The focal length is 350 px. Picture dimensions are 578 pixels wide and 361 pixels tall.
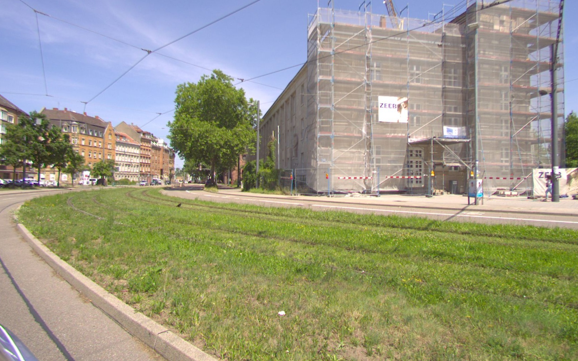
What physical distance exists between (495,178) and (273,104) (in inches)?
1317

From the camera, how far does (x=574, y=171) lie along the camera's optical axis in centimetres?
2308

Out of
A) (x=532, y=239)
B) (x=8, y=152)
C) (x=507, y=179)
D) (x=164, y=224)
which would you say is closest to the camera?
(x=532, y=239)

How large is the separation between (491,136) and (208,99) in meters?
40.5

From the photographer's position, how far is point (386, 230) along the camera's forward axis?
9699 mm

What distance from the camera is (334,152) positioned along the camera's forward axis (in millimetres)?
25569

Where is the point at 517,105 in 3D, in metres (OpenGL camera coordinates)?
(19.07, 6.05, -29.03)

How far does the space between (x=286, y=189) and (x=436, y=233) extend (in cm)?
1980

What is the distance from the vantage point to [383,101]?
1038 inches

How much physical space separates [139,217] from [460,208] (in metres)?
13.5

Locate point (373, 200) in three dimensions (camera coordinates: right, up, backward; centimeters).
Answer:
(523, -121, -2189)

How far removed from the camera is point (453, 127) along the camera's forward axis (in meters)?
27.4

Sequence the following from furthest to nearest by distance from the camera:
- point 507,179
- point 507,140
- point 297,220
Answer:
point 507,140, point 507,179, point 297,220

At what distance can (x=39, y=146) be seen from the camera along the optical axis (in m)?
49.3

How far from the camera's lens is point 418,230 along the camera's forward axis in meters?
9.65

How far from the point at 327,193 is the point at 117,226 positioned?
17915mm

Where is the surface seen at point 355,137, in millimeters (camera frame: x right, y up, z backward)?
(4993, 3136, -26094)

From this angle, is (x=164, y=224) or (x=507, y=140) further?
(x=507, y=140)

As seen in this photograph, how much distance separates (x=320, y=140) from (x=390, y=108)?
6.07 meters

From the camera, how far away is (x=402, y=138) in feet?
88.1

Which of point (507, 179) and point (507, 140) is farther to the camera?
point (507, 140)

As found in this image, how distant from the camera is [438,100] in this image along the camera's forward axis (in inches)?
1145
